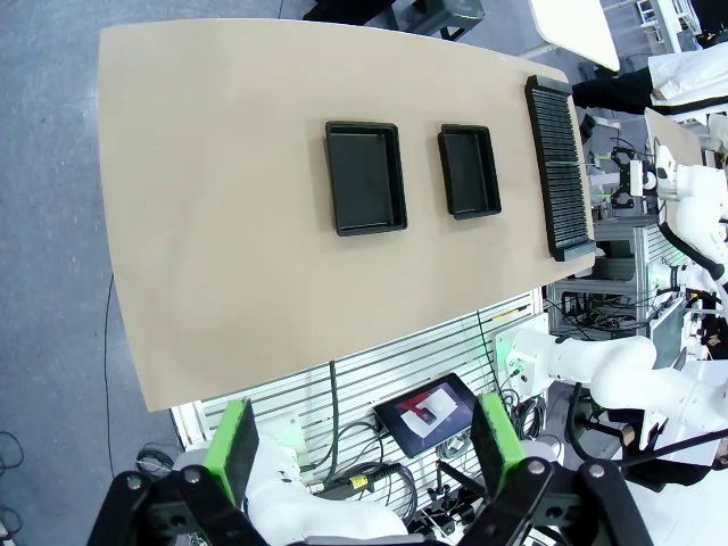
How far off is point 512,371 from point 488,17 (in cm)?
214.7

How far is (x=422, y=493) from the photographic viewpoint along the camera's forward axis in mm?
975

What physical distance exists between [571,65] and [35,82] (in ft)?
11.357

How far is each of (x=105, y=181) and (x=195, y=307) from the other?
8.87 inches

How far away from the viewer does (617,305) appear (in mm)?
2187

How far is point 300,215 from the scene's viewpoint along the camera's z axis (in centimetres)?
65.8

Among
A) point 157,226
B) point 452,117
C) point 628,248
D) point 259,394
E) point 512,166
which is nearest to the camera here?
point 157,226

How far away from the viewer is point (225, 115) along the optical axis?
579 mm

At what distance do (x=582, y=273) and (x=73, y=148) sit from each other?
245.6 centimetres

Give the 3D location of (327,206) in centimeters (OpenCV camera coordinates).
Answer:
(-5.1, -12.6, 68.4)

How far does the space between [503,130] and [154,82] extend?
2.572 ft

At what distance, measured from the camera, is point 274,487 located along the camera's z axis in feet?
1.827

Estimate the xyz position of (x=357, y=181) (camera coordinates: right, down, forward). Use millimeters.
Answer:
(1, -171, 692)

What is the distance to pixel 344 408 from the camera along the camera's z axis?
0.845 m

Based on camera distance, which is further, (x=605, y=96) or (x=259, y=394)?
(x=605, y=96)

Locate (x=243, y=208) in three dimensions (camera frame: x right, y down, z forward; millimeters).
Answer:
(-172, -110, 603)

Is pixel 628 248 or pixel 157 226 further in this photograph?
pixel 628 248

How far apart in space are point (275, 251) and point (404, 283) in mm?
268

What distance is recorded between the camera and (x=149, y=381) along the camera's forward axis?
529 mm

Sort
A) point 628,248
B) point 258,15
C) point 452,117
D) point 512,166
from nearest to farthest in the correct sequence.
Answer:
1. point 452,117
2. point 512,166
3. point 258,15
4. point 628,248

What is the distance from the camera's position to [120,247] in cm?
50.1

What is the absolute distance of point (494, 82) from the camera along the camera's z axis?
0.902 metres

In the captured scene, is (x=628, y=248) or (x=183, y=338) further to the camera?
(x=628, y=248)
